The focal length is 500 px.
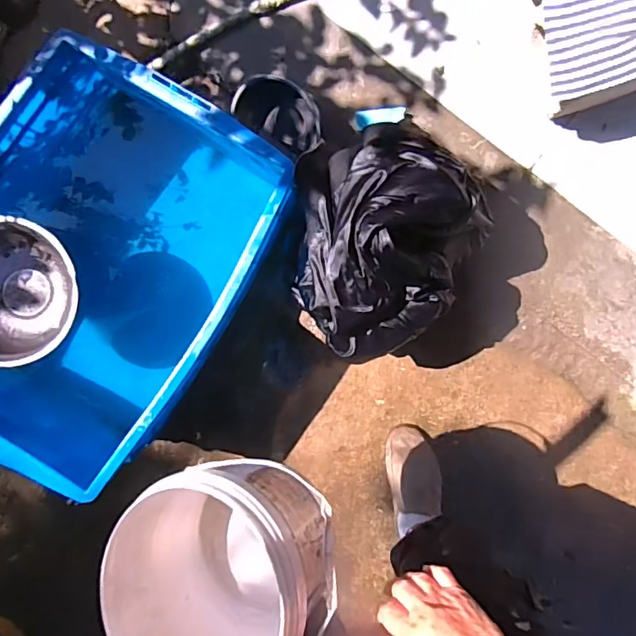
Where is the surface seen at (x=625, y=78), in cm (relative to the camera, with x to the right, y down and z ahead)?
(52.9, -41.3, 81.8)

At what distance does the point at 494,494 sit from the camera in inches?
41.31

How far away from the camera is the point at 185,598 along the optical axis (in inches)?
23.18

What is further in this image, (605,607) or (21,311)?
(605,607)

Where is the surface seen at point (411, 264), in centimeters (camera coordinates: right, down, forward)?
(13.0, -7.6, 68.8)

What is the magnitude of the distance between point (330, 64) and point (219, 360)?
64.4cm

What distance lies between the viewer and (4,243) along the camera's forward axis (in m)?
0.827

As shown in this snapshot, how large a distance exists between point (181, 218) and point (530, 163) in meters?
0.696

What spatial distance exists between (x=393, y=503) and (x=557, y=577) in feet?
1.210

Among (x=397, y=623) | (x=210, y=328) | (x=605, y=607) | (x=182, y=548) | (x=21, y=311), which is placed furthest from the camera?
(x=605, y=607)

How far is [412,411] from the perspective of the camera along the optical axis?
41.41 inches

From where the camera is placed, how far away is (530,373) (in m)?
1.024

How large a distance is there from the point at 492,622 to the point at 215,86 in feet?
3.350

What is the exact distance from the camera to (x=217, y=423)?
1077 millimetres

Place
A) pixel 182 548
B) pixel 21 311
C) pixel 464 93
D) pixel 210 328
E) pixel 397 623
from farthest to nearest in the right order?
1. pixel 464 93
2. pixel 21 311
3. pixel 210 328
4. pixel 182 548
5. pixel 397 623

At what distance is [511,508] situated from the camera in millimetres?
1048

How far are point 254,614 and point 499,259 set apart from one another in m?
0.724

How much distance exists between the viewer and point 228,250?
39.99 inches

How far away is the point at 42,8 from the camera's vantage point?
103.3cm

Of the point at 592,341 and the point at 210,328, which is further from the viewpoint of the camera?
the point at 592,341

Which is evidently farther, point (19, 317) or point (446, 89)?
point (446, 89)

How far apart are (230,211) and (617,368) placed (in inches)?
32.46

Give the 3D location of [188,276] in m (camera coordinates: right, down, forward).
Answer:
(-0.259, -0.086, 1.013)
